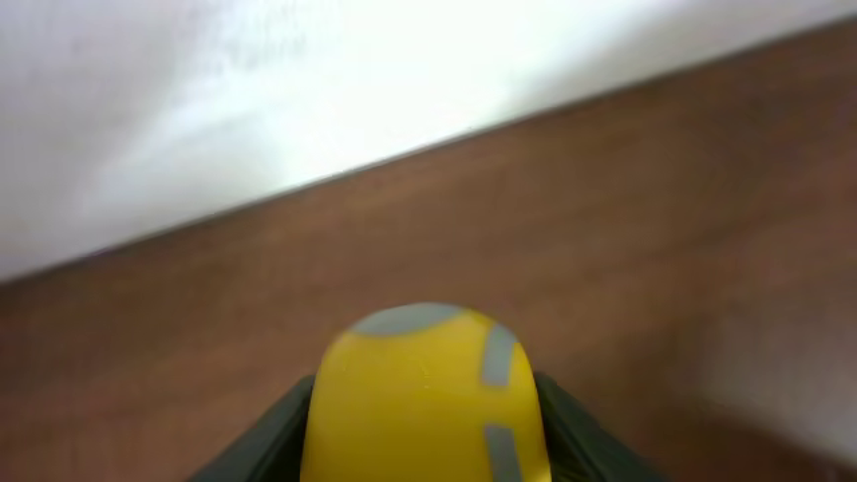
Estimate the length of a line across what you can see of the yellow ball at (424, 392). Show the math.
Real size ≈ 4.1 cm
Edge pixels: (314, 392), (536, 392)
Apparent size = 536 − 314 = 222 px
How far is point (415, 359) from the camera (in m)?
0.079
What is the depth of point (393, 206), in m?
0.281
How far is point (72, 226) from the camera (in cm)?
26.0
